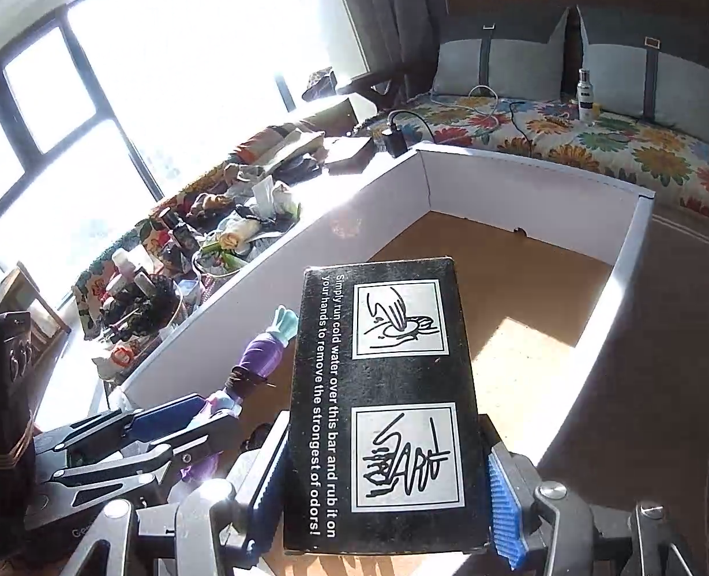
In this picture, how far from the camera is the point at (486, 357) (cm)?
about 29.6 centimetres

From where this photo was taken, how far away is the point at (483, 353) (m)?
about 0.301 metres

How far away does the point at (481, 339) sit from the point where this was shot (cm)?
about 31.2 centimetres

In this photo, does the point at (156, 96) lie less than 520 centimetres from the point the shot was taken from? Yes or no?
yes

